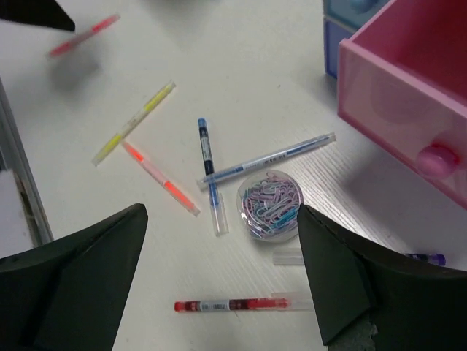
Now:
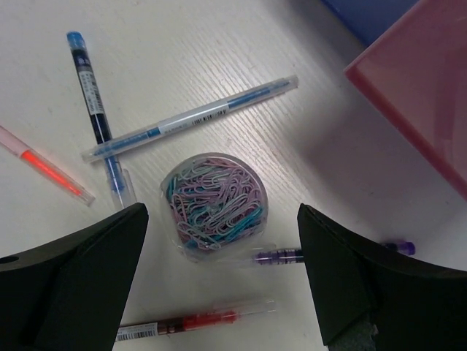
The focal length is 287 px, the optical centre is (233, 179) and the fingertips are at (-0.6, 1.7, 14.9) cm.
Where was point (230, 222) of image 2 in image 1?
[279, 215]
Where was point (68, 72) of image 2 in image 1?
[196, 139]
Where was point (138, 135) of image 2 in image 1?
[230, 170]
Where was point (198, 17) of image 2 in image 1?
[271, 105]
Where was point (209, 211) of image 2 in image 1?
[267, 207]
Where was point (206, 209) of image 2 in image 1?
[265, 206]
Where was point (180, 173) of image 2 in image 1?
[251, 186]
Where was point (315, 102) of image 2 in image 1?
[349, 148]
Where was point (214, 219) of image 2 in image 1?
[269, 212]
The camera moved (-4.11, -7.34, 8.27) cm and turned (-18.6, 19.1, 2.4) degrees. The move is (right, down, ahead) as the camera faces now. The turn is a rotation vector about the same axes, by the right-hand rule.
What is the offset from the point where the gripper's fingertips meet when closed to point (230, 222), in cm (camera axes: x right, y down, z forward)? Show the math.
Match in image 1: (279, 215)
Lens distortion: small
With the camera's turn undone = (279, 215) rotated by (18.6, -19.1, -2.4) degrees = (181, 120)
Shift in y = 120 - 222 = -102 px
Pixels from centre = 120 - 179 = -59 px
Depth = (focal length × move down - pixels from centre × move ahead) / shift = (287 × (-7.34) - (-59) × 8.27) / (-102) = (-2106.58 - (-487.93)) / (-102) = -1618.65 / (-102) = 15.9 cm
Right of the camera = (x - centre x) × depth / focal length = (230 - 233) × 15.9 / 287 = -0.2 cm
Down from the camera = (y - centre y) × depth / focal length = (222 - 179) × 15.9 / 287 = 2.4 cm
Offset = (right, down, depth) - fingertips = (-0.2, 2.4, 15.9) - (-0.6, 1.7, 14.9) = (0.4, 0.7, 1.0) cm
Would the fingertips close on that exact spot? maybe
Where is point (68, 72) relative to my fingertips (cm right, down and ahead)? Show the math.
Match in image 1: (196, 139)
Lens distortion: small
With the camera's turn undone = (196, 139) rotated by (18.6, -19.1, -2.4) degrees = (74, 28)
Shift in y = 28 - 72 = -44 px
Pixels from centre = 28 - 179 = -151 px
Depth = (focal length × move down - pixels from centre × move ahead) / shift = (287 × (-7.34) - (-151) × 8.27) / (-44) = (-2106.58 - (-1248.77)) / (-44) = -857.81 / (-44) = 19.5 cm
Right of the camera ≈ -11.4 cm
Down from the camera ≈ -7.4 cm
Offset = (right, down, depth) - fingertips = (-11.4, -7.4, 19.5) - (-0.6, 1.7, 14.9) = (-10.8, -9.1, 4.6) cm
Would the fingertips close on that exact spot? no
